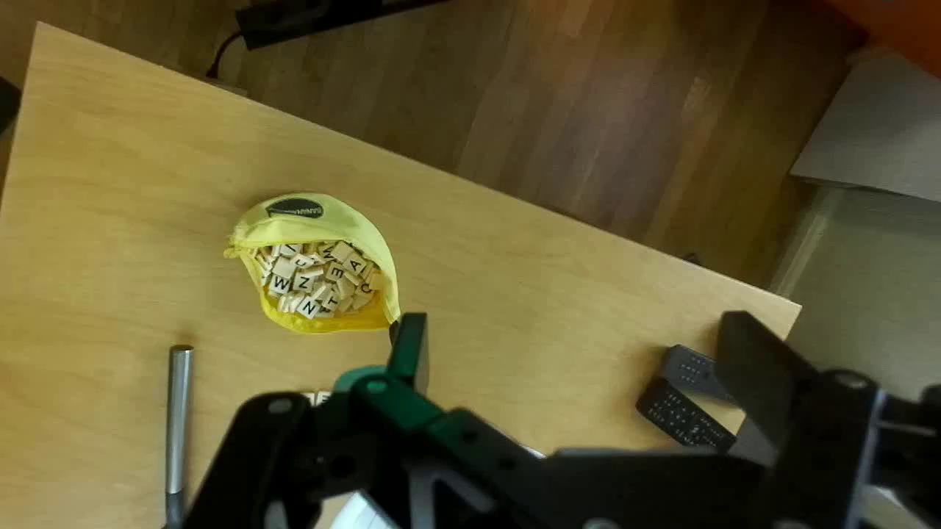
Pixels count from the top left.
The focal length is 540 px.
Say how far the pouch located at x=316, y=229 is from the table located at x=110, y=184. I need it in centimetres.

19.4 centimetres

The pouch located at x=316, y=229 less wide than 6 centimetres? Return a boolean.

false

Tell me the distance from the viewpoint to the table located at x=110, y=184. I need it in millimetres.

501 millimetres

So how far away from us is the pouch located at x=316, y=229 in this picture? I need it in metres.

0.506 metres

